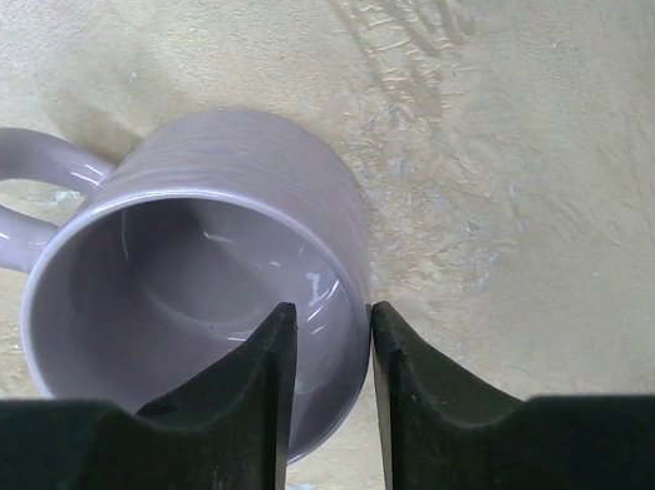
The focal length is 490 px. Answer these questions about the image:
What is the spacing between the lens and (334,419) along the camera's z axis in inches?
5.39

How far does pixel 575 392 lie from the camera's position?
0.807 feet

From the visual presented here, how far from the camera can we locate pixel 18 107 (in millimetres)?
184

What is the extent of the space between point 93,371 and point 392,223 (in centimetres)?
12.3

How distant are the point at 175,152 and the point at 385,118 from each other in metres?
0.088

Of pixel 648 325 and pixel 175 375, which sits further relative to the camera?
pixel 648 325

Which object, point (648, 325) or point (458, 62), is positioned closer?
point (458, 62)

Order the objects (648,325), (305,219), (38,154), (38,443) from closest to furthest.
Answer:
(38,443) → (305,219) → (38,154) → (648,325)

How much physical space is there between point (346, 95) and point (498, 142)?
6.3 cm

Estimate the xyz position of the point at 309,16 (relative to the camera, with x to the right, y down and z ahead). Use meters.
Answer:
(-0.006, -0.080, 0.175)

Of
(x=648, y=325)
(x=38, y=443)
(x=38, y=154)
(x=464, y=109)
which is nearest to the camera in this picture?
(x=38, y=443)

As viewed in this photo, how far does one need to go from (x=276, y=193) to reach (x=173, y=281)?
90mm

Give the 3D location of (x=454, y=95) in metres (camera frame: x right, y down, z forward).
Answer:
(0.048, -0.057, 0.187)

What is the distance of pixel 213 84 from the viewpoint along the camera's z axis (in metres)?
0.183

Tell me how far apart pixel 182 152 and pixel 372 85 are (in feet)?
0.274

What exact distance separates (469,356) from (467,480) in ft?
0.635

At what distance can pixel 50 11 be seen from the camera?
0.172m

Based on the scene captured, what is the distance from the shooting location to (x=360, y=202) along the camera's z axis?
19.5 centimetres

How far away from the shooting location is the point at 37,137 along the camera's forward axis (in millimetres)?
166

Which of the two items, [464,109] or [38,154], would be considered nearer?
[38,154]

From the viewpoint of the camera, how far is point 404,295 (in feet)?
0.722

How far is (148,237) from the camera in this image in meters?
0.184

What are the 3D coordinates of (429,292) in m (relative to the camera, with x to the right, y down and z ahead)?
(0.046, 0.021, 0.220)
